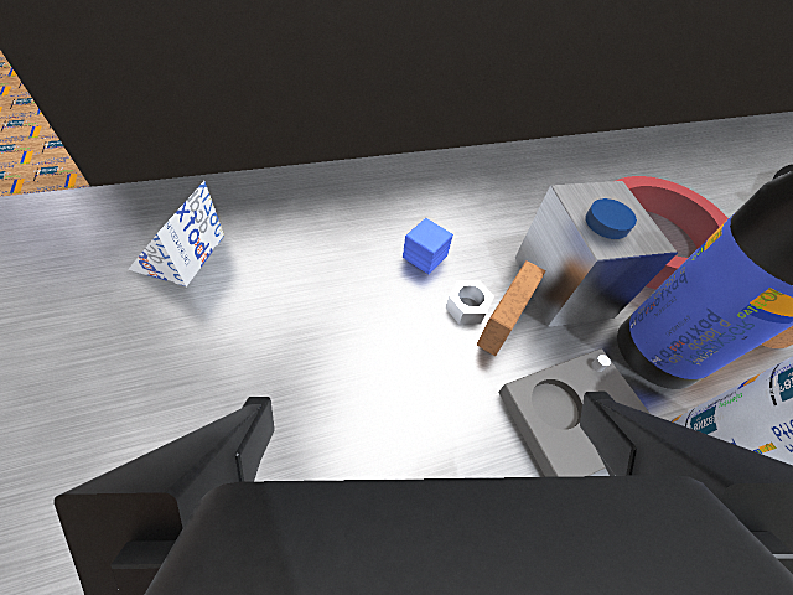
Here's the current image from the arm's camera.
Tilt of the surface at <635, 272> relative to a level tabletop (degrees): 90
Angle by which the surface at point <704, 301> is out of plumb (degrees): 0
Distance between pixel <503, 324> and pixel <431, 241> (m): 0.078
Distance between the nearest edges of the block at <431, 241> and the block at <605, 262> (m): 0.051
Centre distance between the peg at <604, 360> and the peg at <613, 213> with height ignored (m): 0.062
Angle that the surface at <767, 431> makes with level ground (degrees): 90
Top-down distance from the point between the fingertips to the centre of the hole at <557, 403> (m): 0.091
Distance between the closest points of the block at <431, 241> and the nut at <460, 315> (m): 0.021
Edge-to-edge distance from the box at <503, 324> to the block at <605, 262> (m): 0.005
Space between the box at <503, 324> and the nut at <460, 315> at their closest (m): 0.004
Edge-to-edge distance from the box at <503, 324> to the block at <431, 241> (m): 0.051
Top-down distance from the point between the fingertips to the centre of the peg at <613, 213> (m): 0.163
